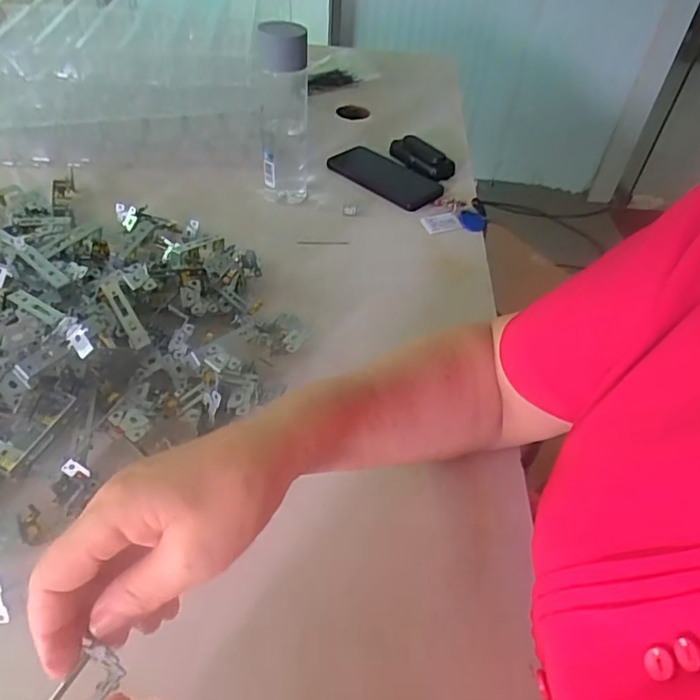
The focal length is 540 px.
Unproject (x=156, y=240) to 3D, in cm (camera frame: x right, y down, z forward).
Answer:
(-22.2, -12.5, 61.7)

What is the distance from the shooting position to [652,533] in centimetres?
24.2

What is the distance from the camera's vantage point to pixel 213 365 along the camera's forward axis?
452mm

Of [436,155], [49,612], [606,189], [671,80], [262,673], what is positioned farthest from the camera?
[606,189]

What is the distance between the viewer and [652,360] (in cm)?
27.1

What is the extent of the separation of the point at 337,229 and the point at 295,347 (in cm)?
25.0

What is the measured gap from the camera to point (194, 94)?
28.38 inches

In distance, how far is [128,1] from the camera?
0.875 metres

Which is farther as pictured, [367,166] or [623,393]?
[367,166]

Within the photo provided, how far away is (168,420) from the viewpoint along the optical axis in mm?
436

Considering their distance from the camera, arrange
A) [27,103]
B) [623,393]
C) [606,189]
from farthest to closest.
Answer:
[606,189]
[27,103]
[623,393]

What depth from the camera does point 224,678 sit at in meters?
0.316

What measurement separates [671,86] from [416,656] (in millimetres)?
2269

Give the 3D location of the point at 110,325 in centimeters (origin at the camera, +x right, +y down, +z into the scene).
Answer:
(-20.3, -2.0, 45.7)

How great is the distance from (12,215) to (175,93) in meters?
0.265

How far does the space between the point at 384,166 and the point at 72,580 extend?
721mm

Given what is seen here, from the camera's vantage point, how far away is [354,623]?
35.2cm

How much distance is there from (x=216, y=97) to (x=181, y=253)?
0.283m

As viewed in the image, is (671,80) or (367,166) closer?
(367,166)

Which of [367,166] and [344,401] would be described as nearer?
[344,401]

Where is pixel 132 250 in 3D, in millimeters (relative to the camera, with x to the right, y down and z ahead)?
(-232, -106, 575)

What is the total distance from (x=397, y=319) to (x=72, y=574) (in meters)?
0.407

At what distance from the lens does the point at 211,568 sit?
9.92 inches
